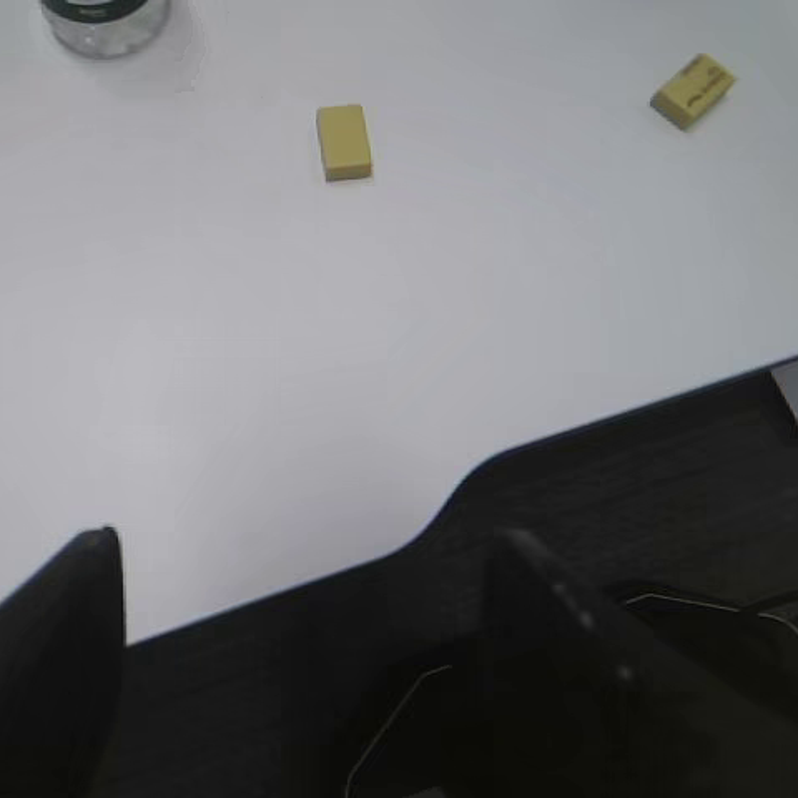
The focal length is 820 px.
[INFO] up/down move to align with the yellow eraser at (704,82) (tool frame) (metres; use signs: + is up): 0.060
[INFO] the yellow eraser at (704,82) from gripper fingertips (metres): 0.362
